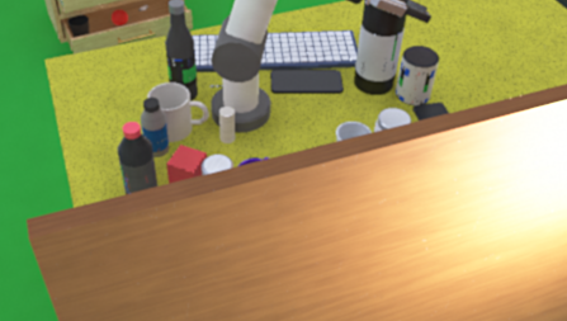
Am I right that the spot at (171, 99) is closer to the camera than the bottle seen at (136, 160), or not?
no
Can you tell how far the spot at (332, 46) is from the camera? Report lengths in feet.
5.1 feet
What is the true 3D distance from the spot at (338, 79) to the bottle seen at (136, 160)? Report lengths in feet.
1.8 feet
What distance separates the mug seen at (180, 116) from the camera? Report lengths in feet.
4.2 feet
